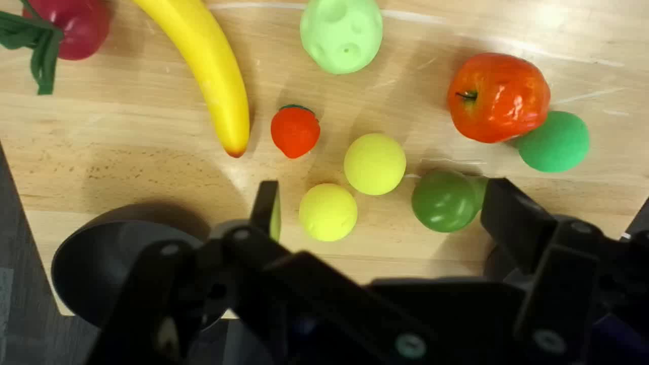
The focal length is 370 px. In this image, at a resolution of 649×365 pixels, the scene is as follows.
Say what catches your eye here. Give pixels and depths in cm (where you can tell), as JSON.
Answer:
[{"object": "avocado", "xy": [445, 202], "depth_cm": 37.0}, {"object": "light green ball", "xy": [340, 36], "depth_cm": 28.1}, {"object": "red-orange apple-like fruit", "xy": [497, 97]}, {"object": "strawberry", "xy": [295, 131], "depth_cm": 32.0}]

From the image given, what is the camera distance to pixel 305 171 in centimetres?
37.6

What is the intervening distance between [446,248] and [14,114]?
46.5cm

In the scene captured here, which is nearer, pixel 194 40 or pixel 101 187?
pixel 194 40

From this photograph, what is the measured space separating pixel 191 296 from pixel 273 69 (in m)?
0.27

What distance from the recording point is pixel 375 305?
7.7 centimetres

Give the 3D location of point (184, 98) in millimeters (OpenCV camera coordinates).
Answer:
(-129, -79, 340)

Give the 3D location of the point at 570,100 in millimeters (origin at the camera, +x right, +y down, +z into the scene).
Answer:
(237, -81, 359)

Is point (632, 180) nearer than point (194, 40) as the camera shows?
No

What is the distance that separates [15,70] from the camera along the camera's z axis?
0.33 metres

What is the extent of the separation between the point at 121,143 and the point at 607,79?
463 mm

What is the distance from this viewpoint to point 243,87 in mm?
323

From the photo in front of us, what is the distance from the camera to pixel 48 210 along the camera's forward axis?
15.26 inches

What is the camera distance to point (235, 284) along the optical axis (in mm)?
107

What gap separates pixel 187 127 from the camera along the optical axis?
0.35 metres

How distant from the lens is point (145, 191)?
38.2 cm

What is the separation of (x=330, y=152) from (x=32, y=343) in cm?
181.0
